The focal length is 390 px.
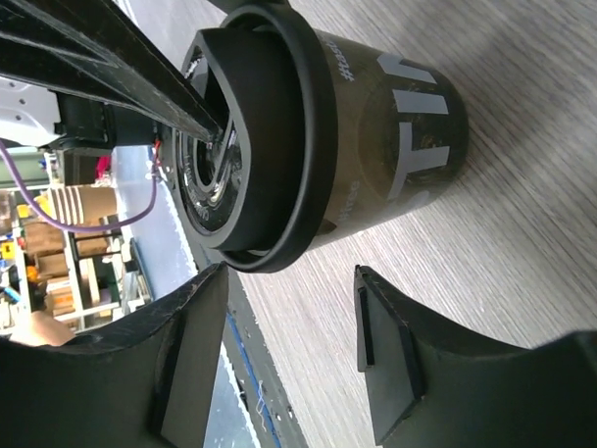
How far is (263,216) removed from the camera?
10.7 cm

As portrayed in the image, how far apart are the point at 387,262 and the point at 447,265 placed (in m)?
0.039

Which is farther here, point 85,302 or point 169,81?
point 85,302

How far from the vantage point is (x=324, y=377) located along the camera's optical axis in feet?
0.956

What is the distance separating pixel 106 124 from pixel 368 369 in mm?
485

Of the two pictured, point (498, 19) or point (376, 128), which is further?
point (498, 19)

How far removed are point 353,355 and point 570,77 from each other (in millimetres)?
195

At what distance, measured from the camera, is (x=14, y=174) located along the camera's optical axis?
0.432 metres

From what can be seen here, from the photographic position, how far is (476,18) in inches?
6.09

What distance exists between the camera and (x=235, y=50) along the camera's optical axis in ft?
0.345

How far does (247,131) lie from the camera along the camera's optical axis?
0.097 meters

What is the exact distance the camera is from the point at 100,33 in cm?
9.4

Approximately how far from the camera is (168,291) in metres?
0.663

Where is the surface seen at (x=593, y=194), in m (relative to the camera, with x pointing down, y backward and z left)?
(-0.010, -0.131, -0.101)

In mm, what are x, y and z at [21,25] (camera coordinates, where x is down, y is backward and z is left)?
(-53, -102, 74)

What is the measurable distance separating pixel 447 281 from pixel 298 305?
14.6cm

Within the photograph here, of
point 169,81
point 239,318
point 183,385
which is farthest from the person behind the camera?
point 239,318

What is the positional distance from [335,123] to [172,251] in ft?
1.769

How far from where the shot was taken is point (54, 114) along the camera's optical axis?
0.421m

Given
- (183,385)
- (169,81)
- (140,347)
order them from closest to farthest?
(140,347)
(183,385)
(169,81)

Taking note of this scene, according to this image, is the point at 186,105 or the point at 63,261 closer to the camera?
the point at 186,105

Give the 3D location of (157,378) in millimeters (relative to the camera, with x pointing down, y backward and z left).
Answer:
(29, -72, 27)

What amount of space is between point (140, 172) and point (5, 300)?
11.418ft
